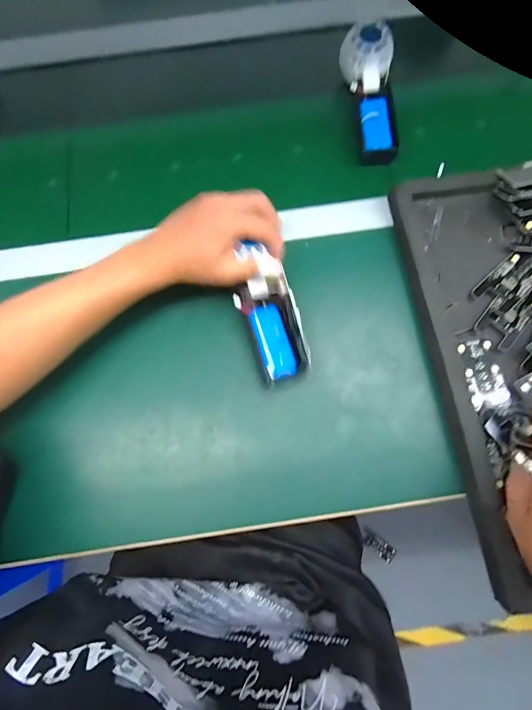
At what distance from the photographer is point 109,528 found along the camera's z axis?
38.8 cm

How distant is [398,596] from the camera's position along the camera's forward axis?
0.931 metres

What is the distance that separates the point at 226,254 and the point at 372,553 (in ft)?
3.082

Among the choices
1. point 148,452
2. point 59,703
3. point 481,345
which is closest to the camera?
point 59,703

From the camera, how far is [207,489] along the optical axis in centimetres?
41.1

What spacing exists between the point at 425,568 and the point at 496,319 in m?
0.828

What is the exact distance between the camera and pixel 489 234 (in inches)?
15.79

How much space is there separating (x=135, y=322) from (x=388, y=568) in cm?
94.4

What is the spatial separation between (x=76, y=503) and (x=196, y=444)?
137 millimetres

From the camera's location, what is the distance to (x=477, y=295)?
0.380m

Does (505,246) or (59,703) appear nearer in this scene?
(59,703)

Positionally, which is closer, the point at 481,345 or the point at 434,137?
the point at 481,345

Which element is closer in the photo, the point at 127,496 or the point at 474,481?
the point at 474,481

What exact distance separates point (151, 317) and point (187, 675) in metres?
0.305

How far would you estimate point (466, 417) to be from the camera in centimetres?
34.2

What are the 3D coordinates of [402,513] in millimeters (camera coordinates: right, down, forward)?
(360, 415, 946)

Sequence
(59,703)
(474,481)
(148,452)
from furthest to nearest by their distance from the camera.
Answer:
(148,452)
(474,481)
(59,703)

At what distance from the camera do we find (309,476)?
392 millimetres

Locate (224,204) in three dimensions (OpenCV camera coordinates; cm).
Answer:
(-3.7, -13.7, 32.8)

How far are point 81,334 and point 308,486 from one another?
0.278 m

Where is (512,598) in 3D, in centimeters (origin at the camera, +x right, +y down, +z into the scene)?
(20.9, 20.7, 30.6)

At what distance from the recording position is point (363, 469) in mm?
377

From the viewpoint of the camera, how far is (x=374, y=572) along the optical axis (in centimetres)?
95.9
